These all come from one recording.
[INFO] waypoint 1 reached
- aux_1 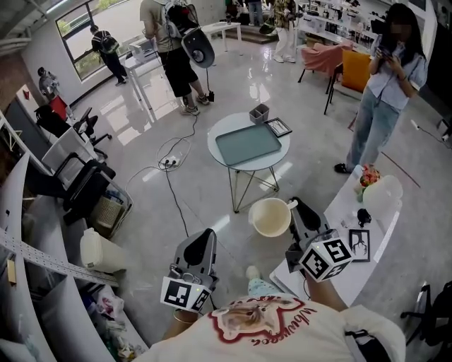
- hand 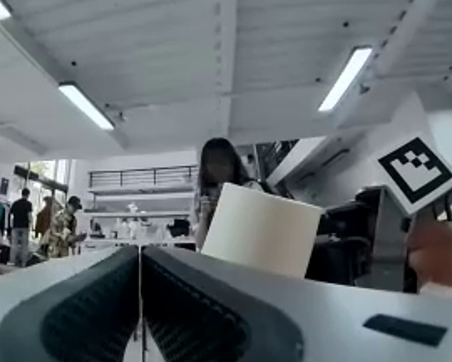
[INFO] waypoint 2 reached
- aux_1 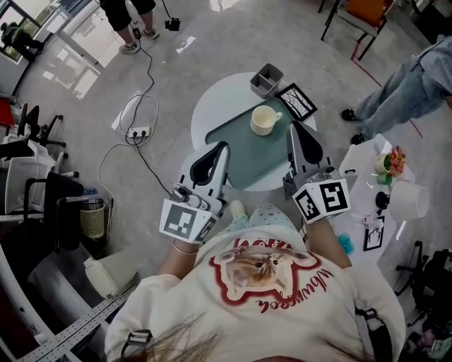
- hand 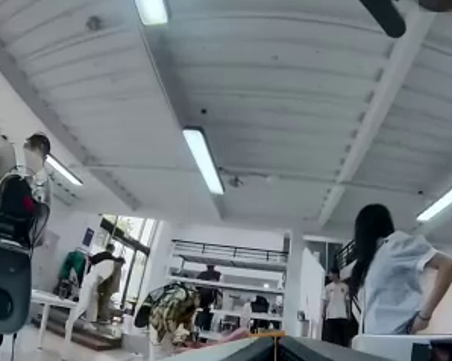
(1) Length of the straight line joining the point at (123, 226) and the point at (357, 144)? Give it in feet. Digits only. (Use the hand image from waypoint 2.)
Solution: 18.1
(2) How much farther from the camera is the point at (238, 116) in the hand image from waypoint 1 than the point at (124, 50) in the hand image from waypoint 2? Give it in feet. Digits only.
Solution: 7.4
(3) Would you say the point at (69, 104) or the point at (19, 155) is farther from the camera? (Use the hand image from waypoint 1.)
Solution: point at (19, 155)
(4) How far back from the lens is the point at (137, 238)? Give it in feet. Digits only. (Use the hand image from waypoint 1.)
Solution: 13.3
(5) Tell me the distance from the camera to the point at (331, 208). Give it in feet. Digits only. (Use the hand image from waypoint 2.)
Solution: 11.1
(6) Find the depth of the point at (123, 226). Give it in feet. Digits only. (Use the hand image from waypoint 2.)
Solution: 18.7
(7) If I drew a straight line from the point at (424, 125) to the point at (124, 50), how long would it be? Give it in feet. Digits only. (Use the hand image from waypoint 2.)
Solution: 10.0
